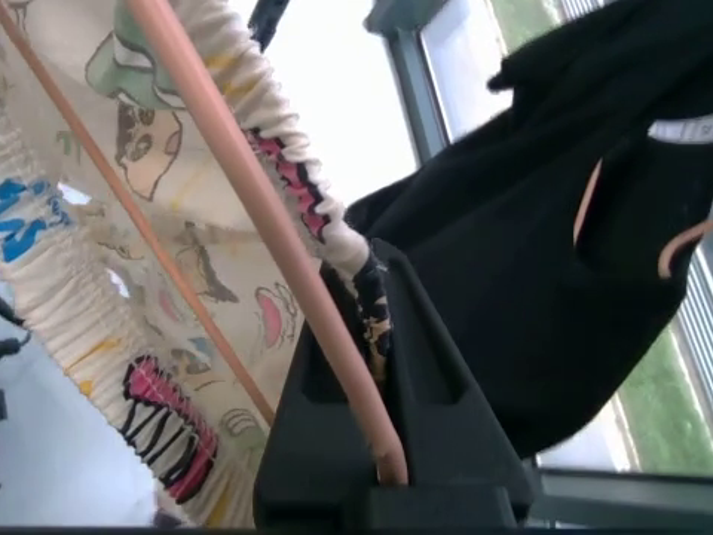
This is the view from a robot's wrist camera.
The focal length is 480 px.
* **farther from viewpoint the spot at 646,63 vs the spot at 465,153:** the spot at 465,153
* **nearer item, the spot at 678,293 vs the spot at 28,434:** the spot at 678,293
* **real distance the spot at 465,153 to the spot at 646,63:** 19.1 cm
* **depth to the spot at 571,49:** 49.7 cm
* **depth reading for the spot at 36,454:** 87.7 cm
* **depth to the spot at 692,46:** 40.7 cm
